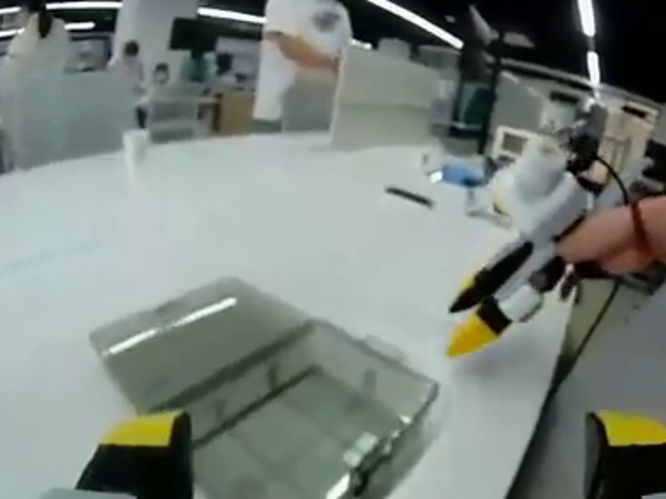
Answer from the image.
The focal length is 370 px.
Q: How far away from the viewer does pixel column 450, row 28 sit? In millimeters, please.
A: 4603 mm
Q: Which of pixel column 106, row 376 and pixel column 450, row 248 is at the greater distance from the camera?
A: Pixel column 450, row 248
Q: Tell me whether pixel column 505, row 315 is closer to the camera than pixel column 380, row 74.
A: Yes
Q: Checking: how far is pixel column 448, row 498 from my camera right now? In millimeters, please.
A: 202 mm
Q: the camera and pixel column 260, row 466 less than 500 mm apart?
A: Yes
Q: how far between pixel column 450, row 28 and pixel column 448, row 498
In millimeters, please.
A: 5789 mm
